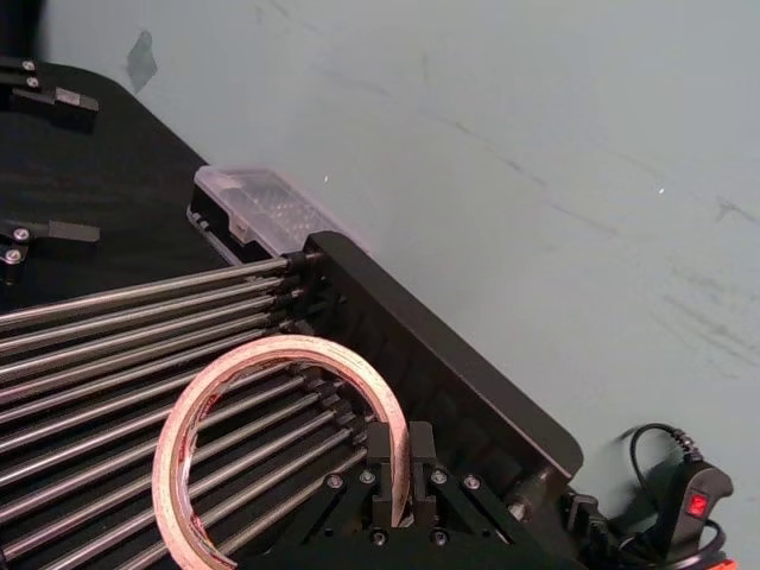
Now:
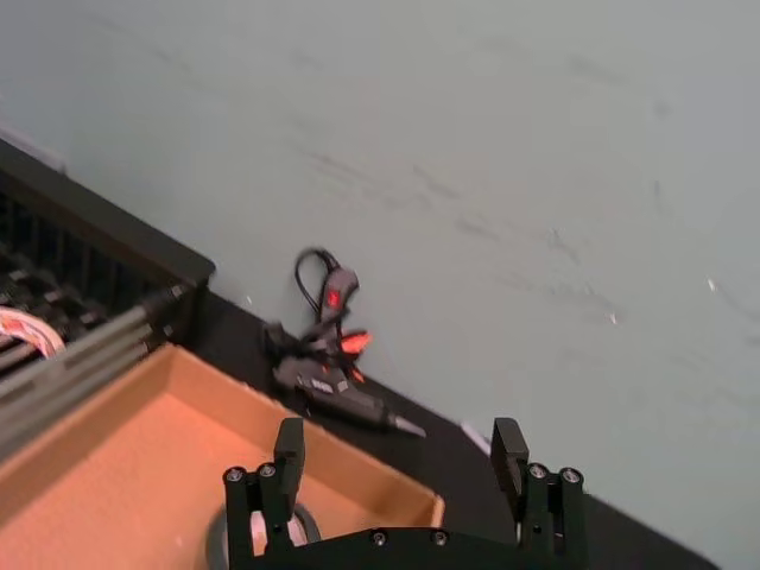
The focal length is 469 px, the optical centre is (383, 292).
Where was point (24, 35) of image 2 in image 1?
[378, 135]
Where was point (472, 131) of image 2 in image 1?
out of view
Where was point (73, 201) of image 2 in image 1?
[428, 331]
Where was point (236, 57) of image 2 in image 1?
[627, 192]
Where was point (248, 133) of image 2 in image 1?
[614, 275]
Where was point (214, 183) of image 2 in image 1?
[546, 315]
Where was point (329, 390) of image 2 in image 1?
out of view
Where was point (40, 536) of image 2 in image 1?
out of view
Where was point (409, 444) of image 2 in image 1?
out of view
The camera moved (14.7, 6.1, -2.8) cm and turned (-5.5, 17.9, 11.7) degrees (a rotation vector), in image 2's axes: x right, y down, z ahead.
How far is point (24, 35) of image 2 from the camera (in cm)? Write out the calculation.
Same point in image 1: (378, 135)
Lens distortion: small
Corrected for the turn = (378, 135) rotated by (5.5, -17.9, -11.7) degrees = (182, 91)
Parallax in x = 182 − 24 = 158 px
Pixels from centre = 182 − 383 = -201 px
Depth = (focal length × move right − pixels from centre × move ahead) / parallax = (469 × 14.7 − (-201) × (-2.8)) / 158 = (6894.3 − 562.8) / 158 = 6331.5 / 158 = 40.1 cm
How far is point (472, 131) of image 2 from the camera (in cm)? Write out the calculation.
Same point in image 1: out of view, so can't triangulate
Depth ≈ 31.0 cm
